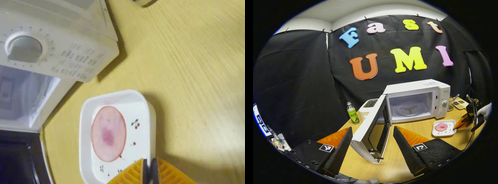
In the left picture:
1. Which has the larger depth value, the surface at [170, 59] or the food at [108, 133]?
My answer is the food at [108, 133].
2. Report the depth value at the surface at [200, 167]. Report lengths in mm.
Estimated at 117 mm.
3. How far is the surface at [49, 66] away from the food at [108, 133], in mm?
It's about 123 mm.
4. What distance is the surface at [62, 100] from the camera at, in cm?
Looks like 36.6 cm.
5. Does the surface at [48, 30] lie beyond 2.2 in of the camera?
yep
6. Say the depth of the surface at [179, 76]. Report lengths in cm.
The depth is 15.6 cm.
